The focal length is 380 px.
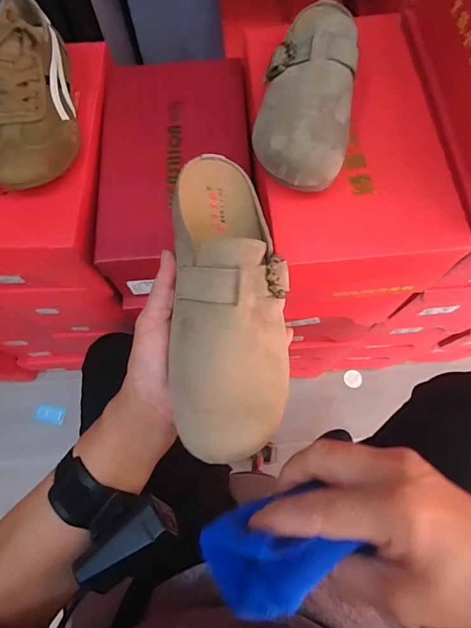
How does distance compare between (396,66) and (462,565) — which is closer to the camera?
(462,565)

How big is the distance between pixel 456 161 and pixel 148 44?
69.9cm

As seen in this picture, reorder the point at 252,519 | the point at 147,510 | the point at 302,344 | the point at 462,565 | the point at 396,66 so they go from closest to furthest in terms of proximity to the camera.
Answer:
the point at 462,565 → the point at 252,519 → the point at 147,510 → the point at 396,66 → the point at 302,344

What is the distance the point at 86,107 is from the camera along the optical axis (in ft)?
1.518

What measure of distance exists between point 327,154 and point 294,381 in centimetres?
74.8

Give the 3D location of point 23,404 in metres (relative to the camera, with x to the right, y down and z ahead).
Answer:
(-0.577, 0.246, 1.033)

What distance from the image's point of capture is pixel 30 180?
0.398 m

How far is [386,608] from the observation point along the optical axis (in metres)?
0.193

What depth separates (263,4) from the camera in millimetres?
561

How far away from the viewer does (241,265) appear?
0.777 feet

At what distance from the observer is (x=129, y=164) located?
448mm

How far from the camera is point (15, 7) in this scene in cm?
43.5

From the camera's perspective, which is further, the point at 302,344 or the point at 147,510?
the point at 302,344

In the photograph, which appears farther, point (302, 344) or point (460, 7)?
point (302, 344)

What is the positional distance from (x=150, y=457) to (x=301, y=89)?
0.342 metres

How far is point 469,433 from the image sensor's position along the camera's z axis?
0.502 m

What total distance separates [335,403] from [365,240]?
28.24 inches

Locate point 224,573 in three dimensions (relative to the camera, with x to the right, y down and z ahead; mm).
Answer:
(-6, 146, 217)

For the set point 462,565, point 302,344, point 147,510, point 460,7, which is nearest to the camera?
point 462,565

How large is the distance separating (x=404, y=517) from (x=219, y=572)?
0.107 m

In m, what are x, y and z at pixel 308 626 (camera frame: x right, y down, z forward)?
(0.056, 0.240, 0.299)

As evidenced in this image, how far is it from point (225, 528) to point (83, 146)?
1.387ft

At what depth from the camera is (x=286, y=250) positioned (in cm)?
36.6
